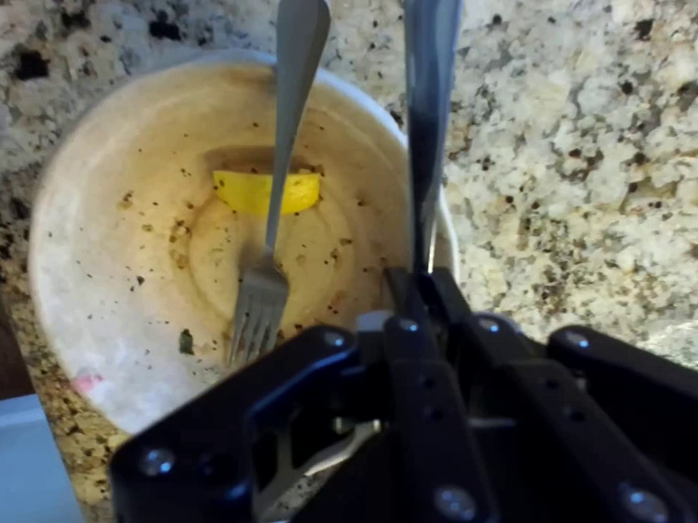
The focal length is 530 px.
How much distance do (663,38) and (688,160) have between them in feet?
0.212

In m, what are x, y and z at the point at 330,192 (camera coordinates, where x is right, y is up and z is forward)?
(-0.010, 0.038, 0.292)

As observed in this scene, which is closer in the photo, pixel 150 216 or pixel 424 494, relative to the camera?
pixel 424 494

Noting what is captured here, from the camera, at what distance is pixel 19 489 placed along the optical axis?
0.974 meters

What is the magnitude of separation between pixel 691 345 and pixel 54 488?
104.7 centimetres

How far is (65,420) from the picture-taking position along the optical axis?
1.109 ft

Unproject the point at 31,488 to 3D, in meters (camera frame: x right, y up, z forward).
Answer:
(-0.595, -0.426, 0.971)

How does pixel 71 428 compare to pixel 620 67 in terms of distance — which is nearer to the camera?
pixel 620 67

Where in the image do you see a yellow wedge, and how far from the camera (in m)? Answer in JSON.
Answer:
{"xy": [237, 190], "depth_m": 0.277}

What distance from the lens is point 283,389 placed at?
10.3cm

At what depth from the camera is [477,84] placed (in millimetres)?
283

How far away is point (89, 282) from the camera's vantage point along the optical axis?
0.256 metres

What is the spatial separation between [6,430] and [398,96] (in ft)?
4.332

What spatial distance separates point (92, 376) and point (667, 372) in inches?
9.36

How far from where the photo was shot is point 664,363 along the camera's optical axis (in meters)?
0.116

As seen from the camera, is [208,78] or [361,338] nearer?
[361,338]

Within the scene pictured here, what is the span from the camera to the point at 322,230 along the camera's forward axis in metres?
0.297

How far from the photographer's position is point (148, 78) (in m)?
0.226
